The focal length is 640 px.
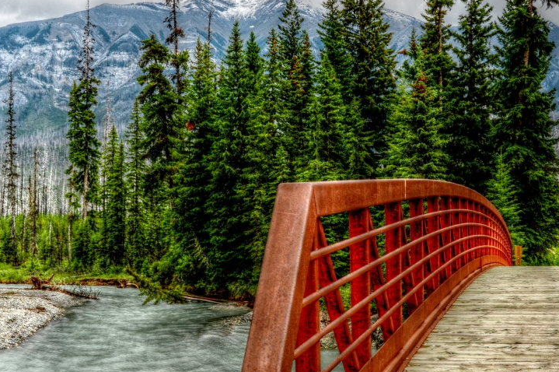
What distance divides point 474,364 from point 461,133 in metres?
28.1

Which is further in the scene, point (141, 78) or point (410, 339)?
point (141, 78)

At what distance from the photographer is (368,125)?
36.9m

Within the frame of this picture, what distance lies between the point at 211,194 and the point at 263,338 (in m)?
25.1

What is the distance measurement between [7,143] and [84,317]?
132 feet

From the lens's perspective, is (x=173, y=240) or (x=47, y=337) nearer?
(x=47, y=337)

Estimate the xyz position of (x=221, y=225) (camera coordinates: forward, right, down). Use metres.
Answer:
(27.29, -2.43, 1.68)

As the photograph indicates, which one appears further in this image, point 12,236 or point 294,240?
point 12,236

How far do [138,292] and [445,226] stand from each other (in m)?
23.1

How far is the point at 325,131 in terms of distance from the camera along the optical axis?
93.6 feet

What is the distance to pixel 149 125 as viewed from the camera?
36.6m

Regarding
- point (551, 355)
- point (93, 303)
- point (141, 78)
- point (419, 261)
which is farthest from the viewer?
point (141, 78)

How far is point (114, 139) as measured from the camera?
200ft

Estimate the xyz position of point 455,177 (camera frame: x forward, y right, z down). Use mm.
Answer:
(30701, 8537, -383)

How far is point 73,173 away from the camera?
57887mm

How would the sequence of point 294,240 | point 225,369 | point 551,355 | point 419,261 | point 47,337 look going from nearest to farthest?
point 294,240 < point 551,355 < point 419,261 < point 225,369 < point 47,337

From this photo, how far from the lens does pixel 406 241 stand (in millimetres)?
6880

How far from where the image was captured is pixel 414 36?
1437 inches

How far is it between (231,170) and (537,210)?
564 inches

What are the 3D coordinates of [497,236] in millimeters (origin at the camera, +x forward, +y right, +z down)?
(16766, 5817, 1356)

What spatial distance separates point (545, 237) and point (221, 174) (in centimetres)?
1521

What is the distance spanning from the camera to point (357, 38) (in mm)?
37809

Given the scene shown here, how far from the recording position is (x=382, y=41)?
38.1 metres
